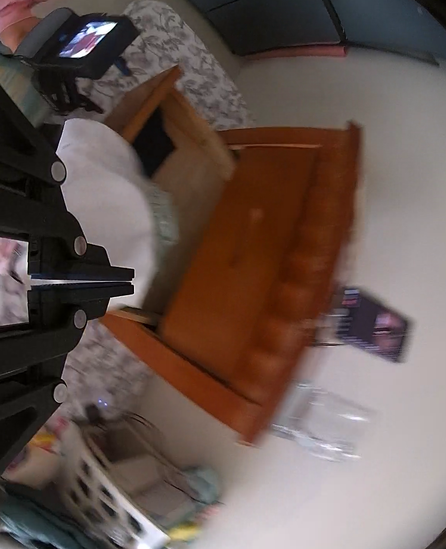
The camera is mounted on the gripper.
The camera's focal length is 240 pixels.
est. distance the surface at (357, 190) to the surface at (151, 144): 32.3 cm
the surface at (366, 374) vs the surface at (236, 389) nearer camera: the surface at (236, 389)
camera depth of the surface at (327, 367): 55.2 cm
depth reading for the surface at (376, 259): 57.3 cm
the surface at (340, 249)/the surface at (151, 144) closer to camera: the surface at (340, 249)
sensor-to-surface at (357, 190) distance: 26.5 cm
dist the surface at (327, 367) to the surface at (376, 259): 32.7 cm
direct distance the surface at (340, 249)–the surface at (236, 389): 20.7 cm
